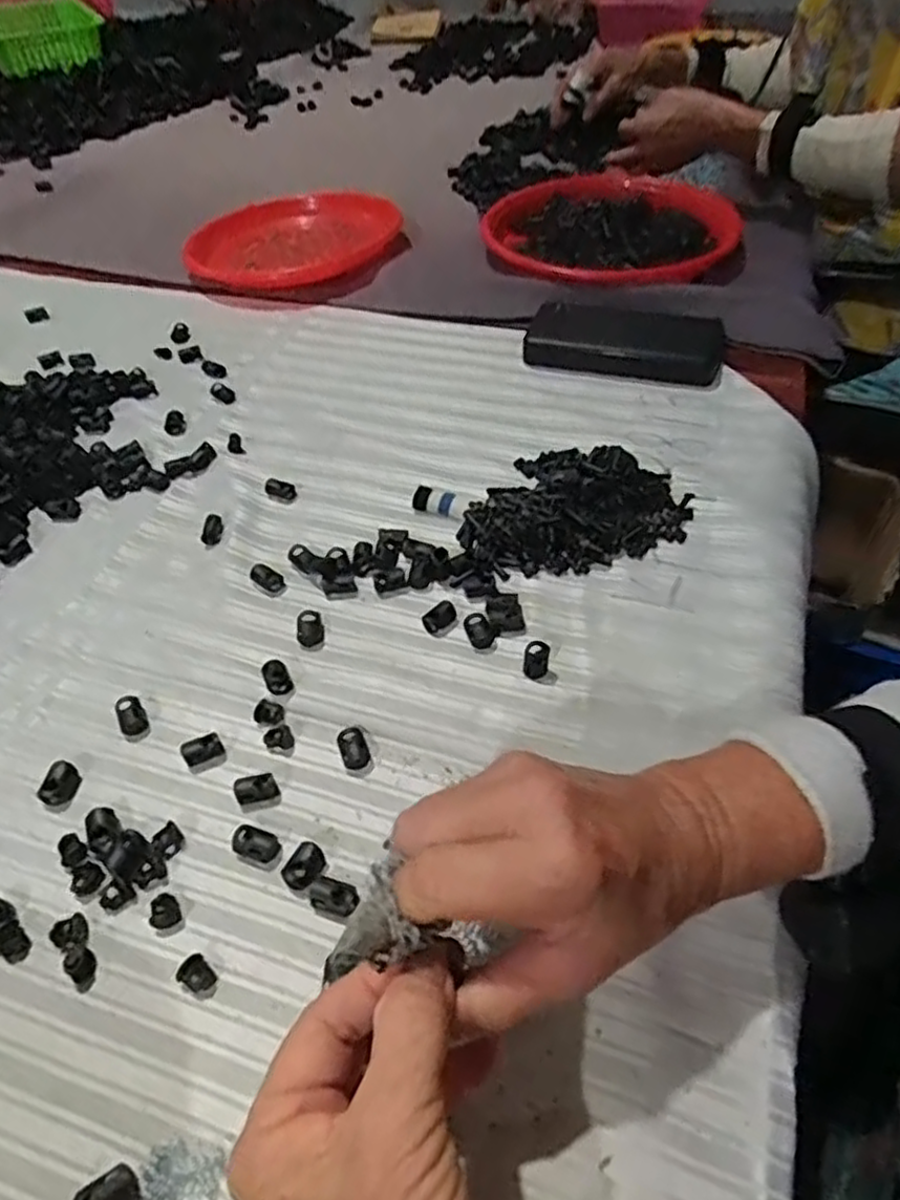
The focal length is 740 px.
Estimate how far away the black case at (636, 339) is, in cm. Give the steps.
Endpoints: (525, 331), (725, 355)
True size ≈ 15.6 cm
Size in the image = sqrt((725 - 525)^2 + (355 - 331)^2) = 201 px
Depth = focal length * true size / size in the image = 740 * 15.6 / 201 = 57.4 cm
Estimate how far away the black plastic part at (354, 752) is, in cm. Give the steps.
Endpoints: (346, 727), (361, 772)
True size ≈ 2.4 cm
Size in the image = sqrt((361 - 346)^2 + (772 - 727)^2) = 47 px
Depth = focal length * true size / size in the image = 740 * 2.4 / 47 = 37.8 cm
